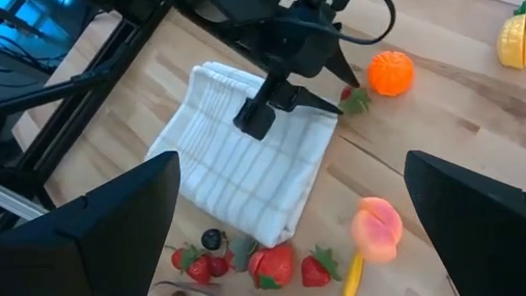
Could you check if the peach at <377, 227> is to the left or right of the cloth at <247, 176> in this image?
right

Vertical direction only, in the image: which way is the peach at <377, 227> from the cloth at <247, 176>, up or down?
down

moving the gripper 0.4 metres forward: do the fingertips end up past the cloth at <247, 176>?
yes

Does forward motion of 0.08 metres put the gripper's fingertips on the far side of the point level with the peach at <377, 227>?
no

